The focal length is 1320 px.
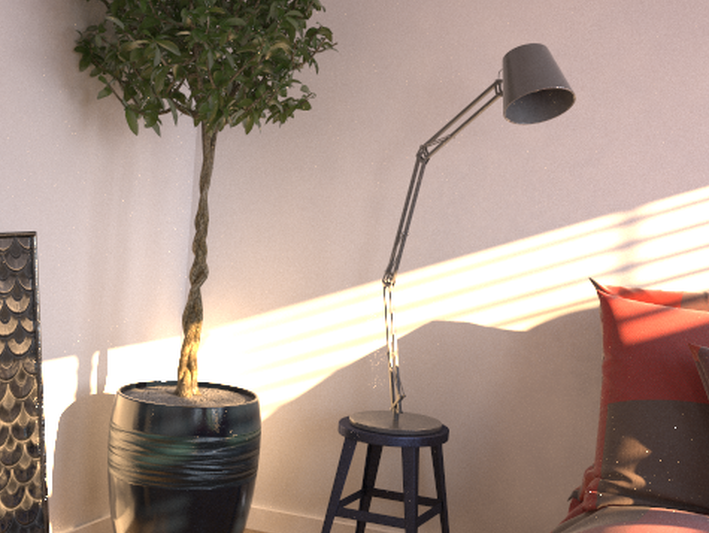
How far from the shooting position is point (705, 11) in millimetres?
3823

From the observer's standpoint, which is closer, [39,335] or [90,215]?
[39,335]

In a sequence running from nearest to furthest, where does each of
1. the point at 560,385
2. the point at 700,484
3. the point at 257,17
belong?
the point at 700,484 → the point at 257,17 → the point at 560,385

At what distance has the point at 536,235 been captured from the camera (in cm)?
406

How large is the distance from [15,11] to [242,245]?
119cm

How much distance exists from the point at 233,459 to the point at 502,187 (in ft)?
3.83

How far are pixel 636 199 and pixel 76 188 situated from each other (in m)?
1.66

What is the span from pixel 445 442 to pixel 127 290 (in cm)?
113

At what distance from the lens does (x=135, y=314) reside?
429 cm

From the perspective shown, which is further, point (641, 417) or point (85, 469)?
point (85, 469)

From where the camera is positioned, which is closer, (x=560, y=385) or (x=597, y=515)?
(x=597, y=515)

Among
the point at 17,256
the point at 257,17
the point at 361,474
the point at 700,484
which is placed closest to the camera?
the point at 700,484

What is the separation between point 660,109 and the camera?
12.8 ft

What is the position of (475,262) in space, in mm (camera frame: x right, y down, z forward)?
(381, -14, 4142)

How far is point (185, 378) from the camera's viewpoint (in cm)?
390

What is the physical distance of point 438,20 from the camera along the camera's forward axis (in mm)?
4153

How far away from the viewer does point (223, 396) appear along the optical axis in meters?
3.97

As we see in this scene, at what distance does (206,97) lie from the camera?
3.68 m

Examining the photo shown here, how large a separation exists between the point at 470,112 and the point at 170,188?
103cm

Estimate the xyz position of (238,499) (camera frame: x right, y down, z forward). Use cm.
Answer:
(-33, 67, 383)

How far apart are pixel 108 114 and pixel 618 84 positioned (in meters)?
1.54

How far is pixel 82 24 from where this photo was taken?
12.7 feet

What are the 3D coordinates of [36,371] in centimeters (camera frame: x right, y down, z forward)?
(-82, 27, 350)
